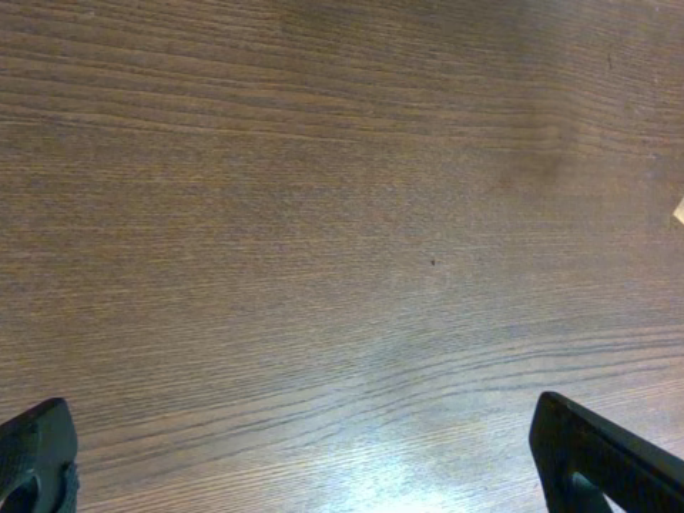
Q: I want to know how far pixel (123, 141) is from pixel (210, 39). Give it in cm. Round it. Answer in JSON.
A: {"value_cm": 6}
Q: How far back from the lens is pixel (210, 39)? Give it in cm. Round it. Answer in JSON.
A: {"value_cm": 22}
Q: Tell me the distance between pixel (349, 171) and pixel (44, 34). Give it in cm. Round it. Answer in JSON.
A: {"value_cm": 16}
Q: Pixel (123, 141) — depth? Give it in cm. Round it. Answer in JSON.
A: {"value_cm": 20}
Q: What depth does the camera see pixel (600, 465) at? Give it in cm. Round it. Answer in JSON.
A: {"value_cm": 8}
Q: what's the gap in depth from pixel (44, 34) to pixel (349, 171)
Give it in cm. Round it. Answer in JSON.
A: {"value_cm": 7}
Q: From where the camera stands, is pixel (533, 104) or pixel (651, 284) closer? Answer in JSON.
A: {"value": "pixel (533, 104)"}
